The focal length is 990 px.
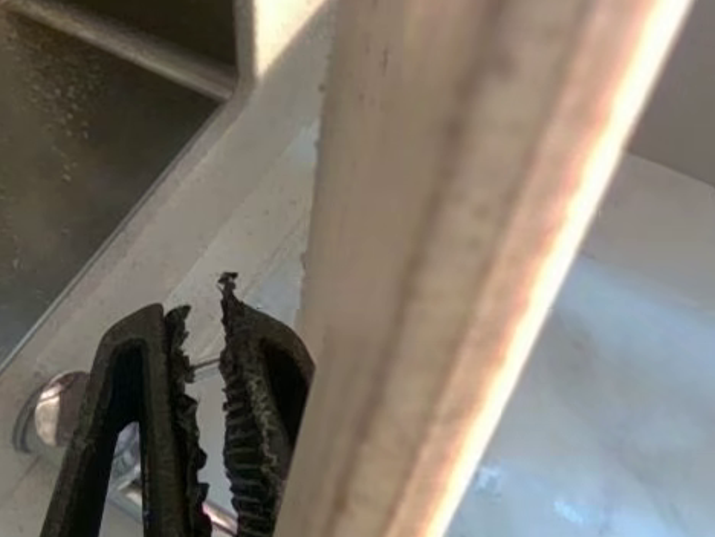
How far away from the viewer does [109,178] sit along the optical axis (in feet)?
2.064

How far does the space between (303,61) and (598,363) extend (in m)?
0.287

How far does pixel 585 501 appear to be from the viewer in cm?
65.1

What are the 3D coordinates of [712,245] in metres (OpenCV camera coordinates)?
(0.238, -0.013, 0.770)

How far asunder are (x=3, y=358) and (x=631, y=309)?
429 millimetres

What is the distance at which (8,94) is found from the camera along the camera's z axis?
65.3 centimetres

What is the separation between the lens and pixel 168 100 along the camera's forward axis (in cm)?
66.9

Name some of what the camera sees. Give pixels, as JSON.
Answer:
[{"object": "board", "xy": [477, 201]}]

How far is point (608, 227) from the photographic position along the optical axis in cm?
77.3

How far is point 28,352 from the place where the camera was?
1.836ft

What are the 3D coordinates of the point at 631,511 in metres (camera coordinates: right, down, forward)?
(0.163, 0.152, 0.650)

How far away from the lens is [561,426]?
67.9cm

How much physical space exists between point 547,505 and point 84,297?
31.8 centimetres

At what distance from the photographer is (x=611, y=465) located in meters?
0.666
